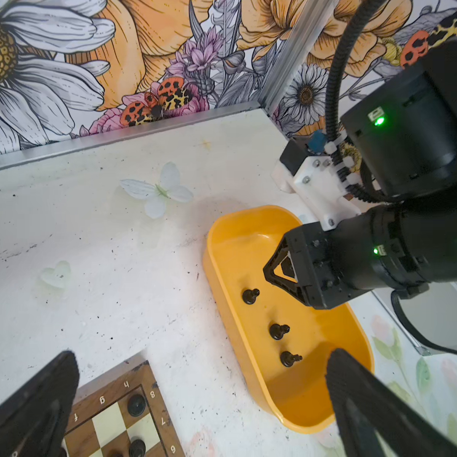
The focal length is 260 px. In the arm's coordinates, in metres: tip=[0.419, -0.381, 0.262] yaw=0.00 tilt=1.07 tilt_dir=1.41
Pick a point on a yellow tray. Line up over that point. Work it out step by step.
Yellow tray: pixel (245, 235)
Where the gripper would land: (144, 390)
Offset right in the image ≈ 0.138 m
Offset up in the image ≈ 0.201 m
Image right, in the arm's axes = (cos(yaw), sin(yaw)) = (cos(0.00), sin(0.00)) = (1.000, 0.000)
Image up, in the arm's axes = (-sin(yaw), cos(yaw)) = (0.000, 1.000)
Move = offset right × image right + offset up × image up = 0.138 × (1.000, 0.000) + 0.201 × (0.000, 1.000) = (0.138, 0.201) m
Goal = tip + move = (0.419, -0.381) + (0.138, 0.201) = (0.557, -0.180) m
Length of the move = √(0.138² + 0.201²) = 0.244 m
Lined up already (within 0.02 m)? 0.244 ≥ 0.02, so no
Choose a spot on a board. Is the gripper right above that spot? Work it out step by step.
Board: pixel (103, 429)
Where the gripper would land: (144, 390)
Offset right in the image ≈ -0.036 m
Offset up in the image ≈ -0.030 m
Image right, in the arm's axes = (cos(yaw), sin(yaw)) = (cos(0.00), sin(0.00)) = (1.000, 0.000)
Image up, in the arm's axes = (-sin(yaw), cos(yaw)) = (0.000, 1.000)
Move = offset right × image right + offset up × image up = -0.036 × (1.000, 0.000) + (-0.030) × (0.000, 1.000) = (-0.036, -0.030) m
Goal = tip + move = (0.419, -0.381) + (-0.036, -0.030) = (0.383, -0.411) m
Length of the move = √((-0.036)² + (-0.030)²) = 0.047 m
Lined up (within 0.02 m)? 0.047 ≥ 0.02, so no
